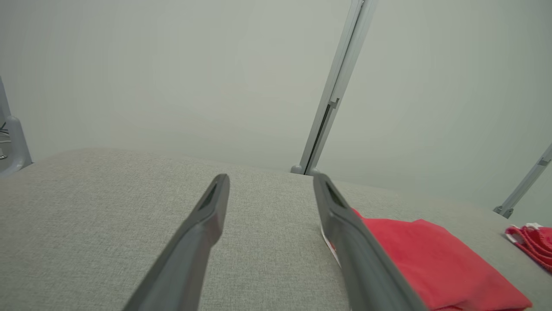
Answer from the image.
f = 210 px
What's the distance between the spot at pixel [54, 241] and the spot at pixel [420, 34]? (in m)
0.907m
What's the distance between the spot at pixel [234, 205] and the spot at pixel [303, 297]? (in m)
0.148m
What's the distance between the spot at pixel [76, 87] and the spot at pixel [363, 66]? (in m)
0.865m
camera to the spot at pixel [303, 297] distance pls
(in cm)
20.2cm
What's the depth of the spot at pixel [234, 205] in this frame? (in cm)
29.9cm
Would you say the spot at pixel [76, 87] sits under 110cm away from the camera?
Yes
